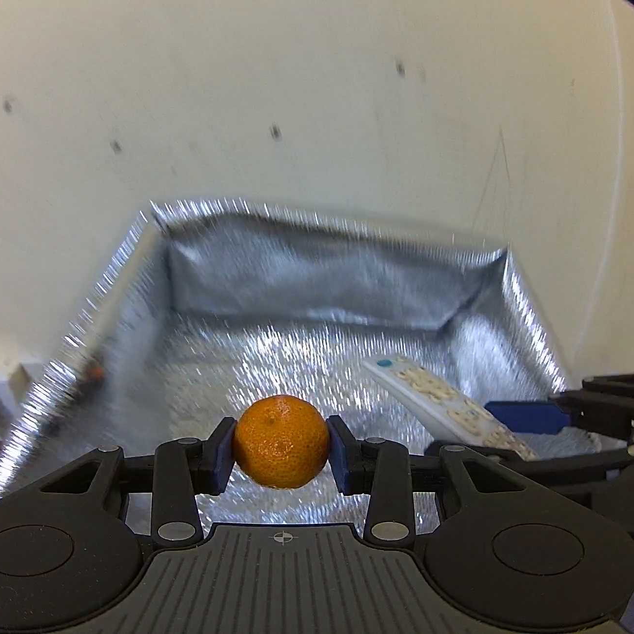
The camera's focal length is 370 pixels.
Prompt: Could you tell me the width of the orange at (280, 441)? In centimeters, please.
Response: 3

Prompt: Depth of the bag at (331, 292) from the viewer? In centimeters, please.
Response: 26

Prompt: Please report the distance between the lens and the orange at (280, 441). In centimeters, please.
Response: 11

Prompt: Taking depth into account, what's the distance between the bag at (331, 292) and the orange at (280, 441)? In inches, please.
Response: 6

